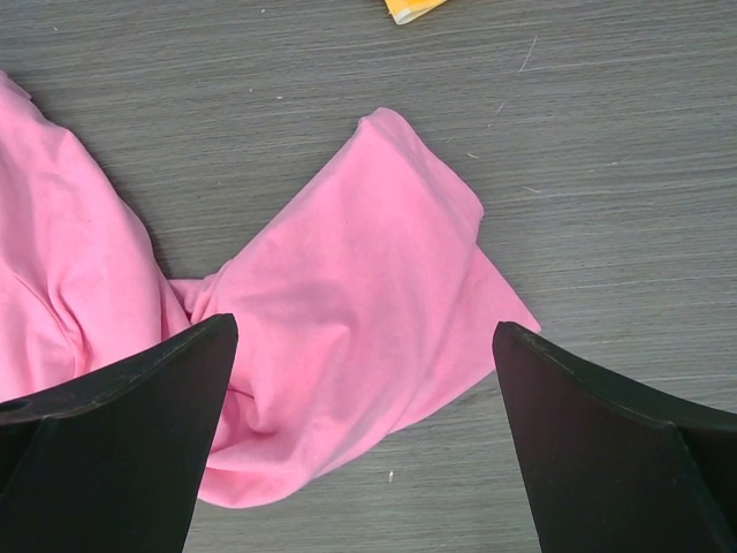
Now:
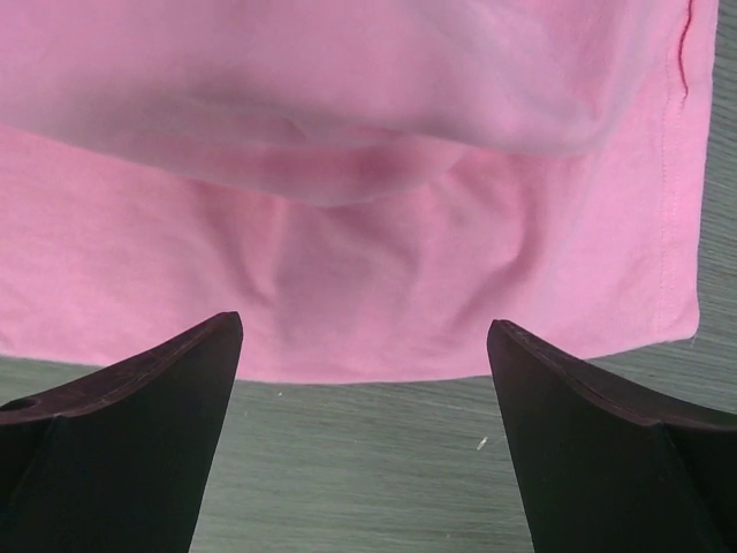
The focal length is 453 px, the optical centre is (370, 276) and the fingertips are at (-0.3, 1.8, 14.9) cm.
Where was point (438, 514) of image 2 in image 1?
[385, 545]
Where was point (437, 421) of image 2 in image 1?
[349, 464]
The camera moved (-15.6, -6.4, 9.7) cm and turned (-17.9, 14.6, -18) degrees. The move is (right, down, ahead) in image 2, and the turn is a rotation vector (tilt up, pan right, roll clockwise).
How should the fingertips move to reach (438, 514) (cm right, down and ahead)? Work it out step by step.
Match in image 1: (385, 545)
Lens distortion: small
With the camera's turn undone = (385, 545) rotated by (17.9, -14.6, 18) degrees = (217, 363)
Disparity in x = 217 - 438 = -221 px
Pixels from centre = 217 - 370 = -153 px
Depth = (focal length * move right - pixels from centre * move ahead) / disparity = (453 * (-15.6) - (-153) * 9.7) / (-221) = (-7066.8 - (-1484.1)) / (-221) = -5582.7 / (-221) = 25.3 cm
Right of the camera: about 3.8 cm
Down from the camera: about 13.5 cm
Offset = (right, down, depth) - fingertips = (3.8, 13.5, 25.3) - (-0.3, 1.8, 14.9) = (4.1, 11.7, 10.4) cm
Would the fingertips close on that exact spot? no
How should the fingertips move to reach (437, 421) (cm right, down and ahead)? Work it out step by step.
Match in image 1: (349, 464)
Lens distortion: small
With the camera's turn undone = (349, 464) rotated by (17.9, -14.6, 18) degrees = (201, 287)
Disparity in x = 201 - 437 = -236 px
Pixels from centre = 201 - 370 = -169 px
Depth = (focal length * move right - pixels from centre * move ahead) / disparity = (453 * (-15.6) - (-169) * 9.7) / (-236) = (-7066.8 - (-1639.3)) / (-236) = -5427.5 / (-236) = 23.0 cm
Right of the camera = (x - centre x) * depth / focal length = (437 - 370) * 23.0 / 453 = 3.4 cm
Down from the camera = (y - centre y) * depth / focal length = (421 - 276) * 23.0 / 453 = 7.4 cm
Offset = (right, down, depth) - fingertips = (3.4, 7.4, 23.0) - (-0.3, 1.8, 14.9) = (3.7, 5.6, 8.1) cm
Would the fingertips close on that exact spot? no
